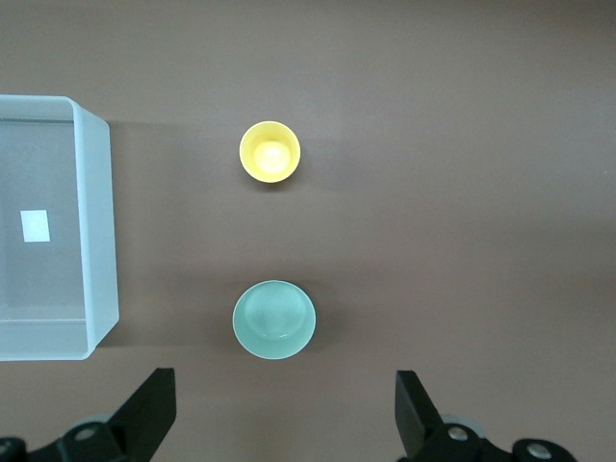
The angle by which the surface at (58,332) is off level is 86°.
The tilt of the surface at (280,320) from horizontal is 2°.
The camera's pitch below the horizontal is 82°.
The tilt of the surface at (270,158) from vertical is 88°.
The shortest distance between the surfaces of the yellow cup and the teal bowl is 15.1 cm.
